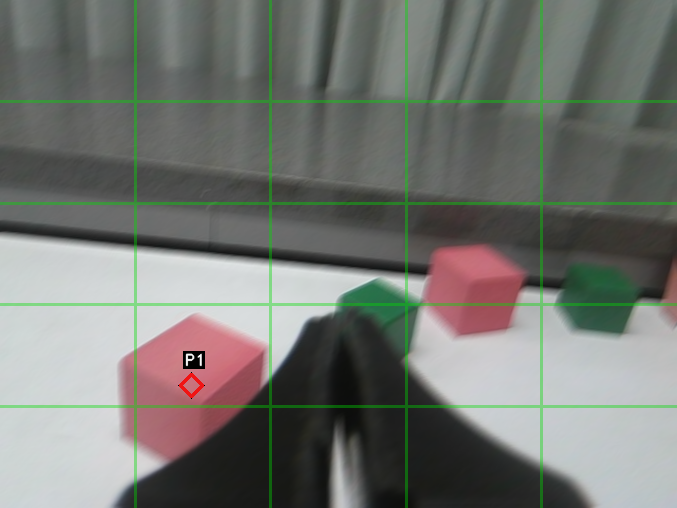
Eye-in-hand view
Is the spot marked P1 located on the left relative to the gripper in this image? Yep.
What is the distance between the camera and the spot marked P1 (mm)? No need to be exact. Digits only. 290
